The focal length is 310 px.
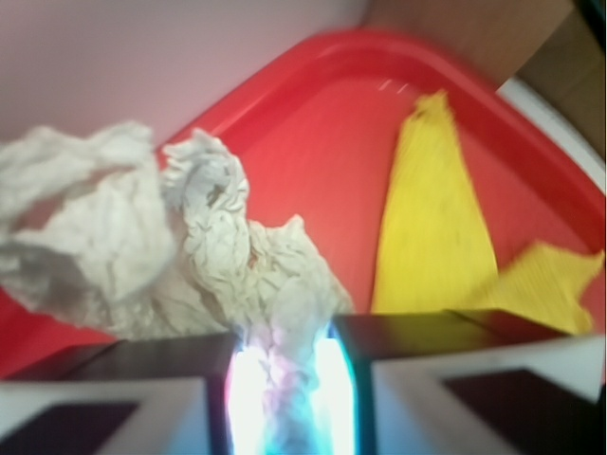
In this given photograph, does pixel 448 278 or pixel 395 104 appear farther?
pixel 395 104

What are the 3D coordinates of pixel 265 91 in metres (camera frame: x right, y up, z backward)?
(-0.010, 0.064, -0.140)

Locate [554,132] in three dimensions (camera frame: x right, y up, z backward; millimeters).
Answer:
(157, 59, -170)

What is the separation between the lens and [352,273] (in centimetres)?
13.9

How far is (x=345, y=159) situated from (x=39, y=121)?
12.1 cm

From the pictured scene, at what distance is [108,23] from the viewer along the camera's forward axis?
0.084 meters

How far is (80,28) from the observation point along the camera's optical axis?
0.079 metres

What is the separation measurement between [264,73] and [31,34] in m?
0.092

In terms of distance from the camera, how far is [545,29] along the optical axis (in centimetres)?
11.0

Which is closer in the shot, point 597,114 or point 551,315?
point 551,315

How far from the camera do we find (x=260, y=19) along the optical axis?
0.120 meters

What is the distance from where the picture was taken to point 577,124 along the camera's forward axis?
0.550ft

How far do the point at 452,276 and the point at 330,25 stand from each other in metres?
0.133

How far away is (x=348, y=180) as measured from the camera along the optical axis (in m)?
0.149

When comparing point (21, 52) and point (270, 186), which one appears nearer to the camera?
point (21, 52)

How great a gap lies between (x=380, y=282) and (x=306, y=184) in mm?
55

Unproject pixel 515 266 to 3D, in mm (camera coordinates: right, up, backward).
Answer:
(101, -15, -133)

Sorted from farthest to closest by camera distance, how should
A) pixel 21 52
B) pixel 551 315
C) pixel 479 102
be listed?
1. pixel 479 102
2. pixel 551 315
3. pixel 21 52

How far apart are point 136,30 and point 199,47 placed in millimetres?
26

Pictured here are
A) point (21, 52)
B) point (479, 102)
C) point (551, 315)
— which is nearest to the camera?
point (21, 52)

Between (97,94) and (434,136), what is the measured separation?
0.142 m

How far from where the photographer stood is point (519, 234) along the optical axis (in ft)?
0.476

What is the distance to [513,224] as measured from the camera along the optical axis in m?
0.146
